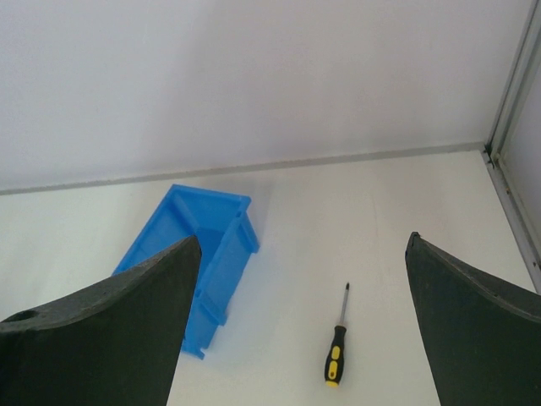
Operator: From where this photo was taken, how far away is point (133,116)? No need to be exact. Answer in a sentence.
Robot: Its depth is about 73cm.
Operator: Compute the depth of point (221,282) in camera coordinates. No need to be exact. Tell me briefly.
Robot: 57cm or so.
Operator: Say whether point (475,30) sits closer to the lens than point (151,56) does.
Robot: Yes.
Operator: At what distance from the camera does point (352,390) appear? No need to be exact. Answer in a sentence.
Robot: It's roughly 48cm from the lens.
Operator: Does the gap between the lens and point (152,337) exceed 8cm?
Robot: Yes.
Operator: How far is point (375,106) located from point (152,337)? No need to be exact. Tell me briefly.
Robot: Estimated: 64cm.
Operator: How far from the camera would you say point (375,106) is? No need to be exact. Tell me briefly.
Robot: 66cm.
